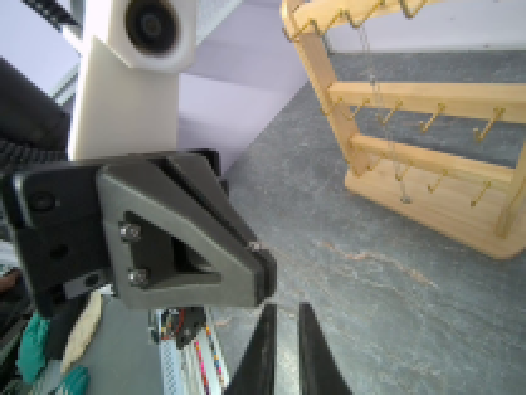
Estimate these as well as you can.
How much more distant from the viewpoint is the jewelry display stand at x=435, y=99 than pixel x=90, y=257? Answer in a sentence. From the camera, the jewelry display stand at x=435, y=99 is more distant than pixel x=90, y=257 by 3.4 inches.
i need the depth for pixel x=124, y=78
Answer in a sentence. The depth at pixel x=124, y=78 is 3.7 inches.
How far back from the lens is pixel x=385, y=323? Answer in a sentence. Pixel x=385, y=323 lies at roughly 10.6 inches from the camera.
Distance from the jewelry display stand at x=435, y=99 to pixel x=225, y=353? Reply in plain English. Straight-line distance, pixel x=225, y=353 to the jewelry display stand at x=435, y=99: 17.5 inches.
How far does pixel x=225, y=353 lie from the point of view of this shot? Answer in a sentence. Looking through the camera, pixel x=225, y=353 is about 15.3 inches away.
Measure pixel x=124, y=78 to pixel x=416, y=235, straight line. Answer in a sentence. The 3D distance between pixel x=124, y=78 and pixel x=416, y=235 comes to 13.8 inches.
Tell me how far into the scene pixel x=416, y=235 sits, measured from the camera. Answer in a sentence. From where the picture was taken, pixel x=416, y=235 is about 11.6 inches away.
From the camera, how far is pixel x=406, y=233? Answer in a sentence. Looking through the camera, pixel x=406, y=233 is about 12.0 inches away.
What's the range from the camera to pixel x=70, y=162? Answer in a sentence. The photo places pixel x=70, y=162 at a depth of 3.5 inches.
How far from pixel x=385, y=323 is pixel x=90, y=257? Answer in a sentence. The 3D distance between pixel x=90, y=257 and pixel x=385, y=323 comes to 12.2 inches.
